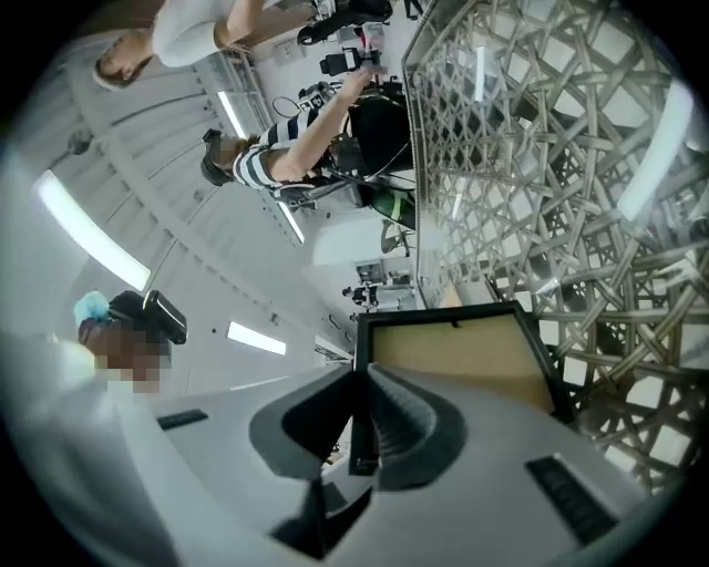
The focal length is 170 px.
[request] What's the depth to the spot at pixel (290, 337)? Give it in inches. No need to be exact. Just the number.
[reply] 138
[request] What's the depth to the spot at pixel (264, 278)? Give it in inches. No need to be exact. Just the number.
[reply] 115
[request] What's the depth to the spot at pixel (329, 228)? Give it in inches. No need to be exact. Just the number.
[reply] 181
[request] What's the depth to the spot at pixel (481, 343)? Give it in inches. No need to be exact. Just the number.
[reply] 4
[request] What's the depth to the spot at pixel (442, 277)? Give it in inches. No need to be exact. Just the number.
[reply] 14
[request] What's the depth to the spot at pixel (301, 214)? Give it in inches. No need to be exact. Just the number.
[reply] 178
